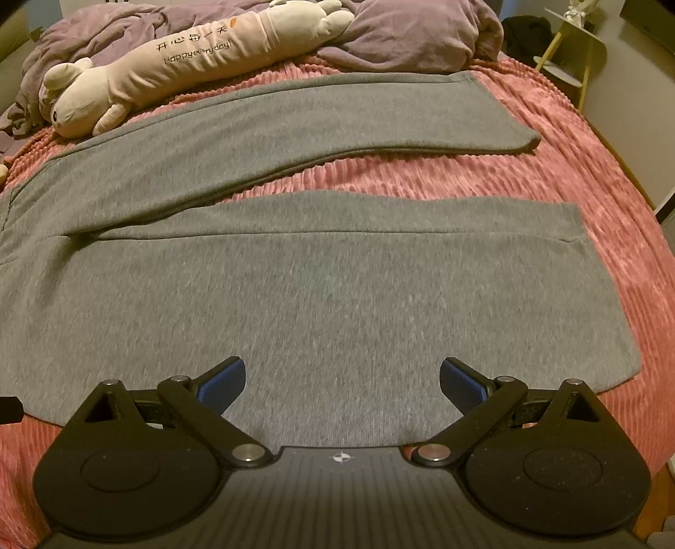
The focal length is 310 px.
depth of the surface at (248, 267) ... 28 cm
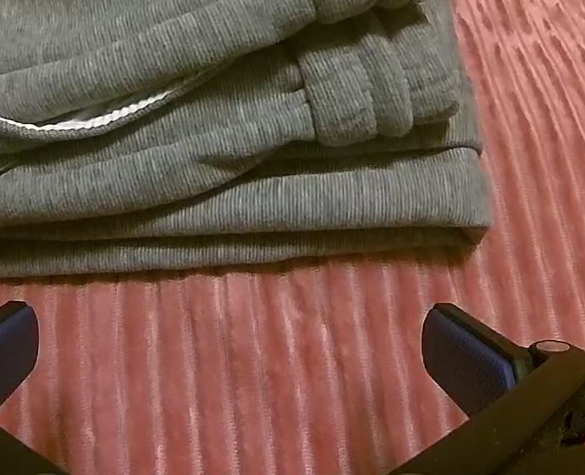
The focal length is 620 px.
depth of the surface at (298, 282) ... 23 cm
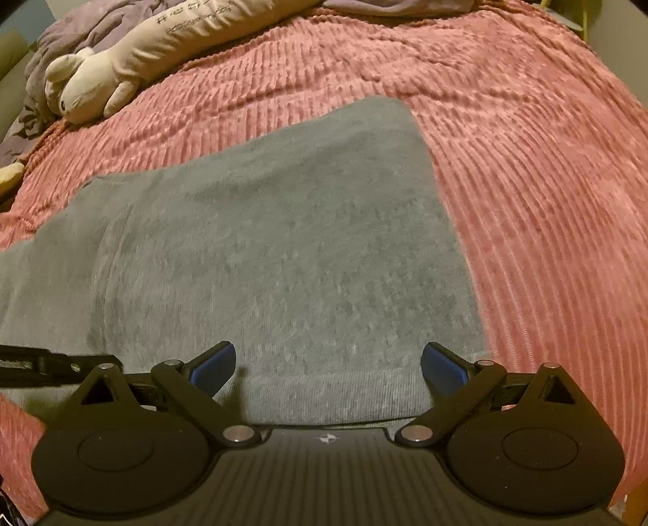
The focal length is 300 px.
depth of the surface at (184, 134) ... 32 cm
